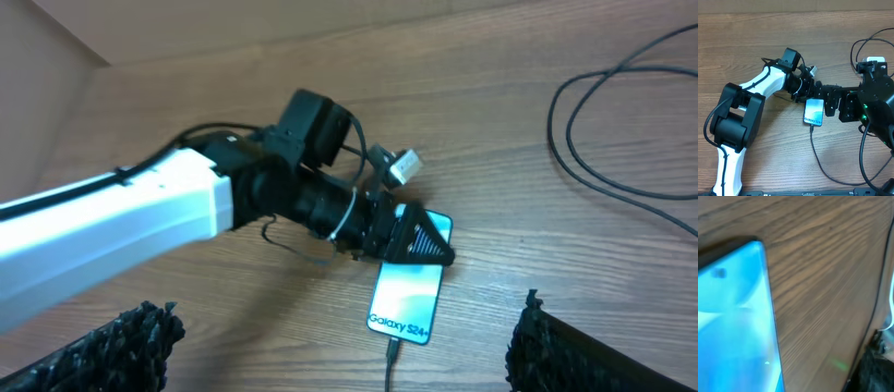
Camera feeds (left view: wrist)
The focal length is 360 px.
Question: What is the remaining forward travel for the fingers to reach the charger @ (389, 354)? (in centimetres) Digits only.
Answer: 22.7

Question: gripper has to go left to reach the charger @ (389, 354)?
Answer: no

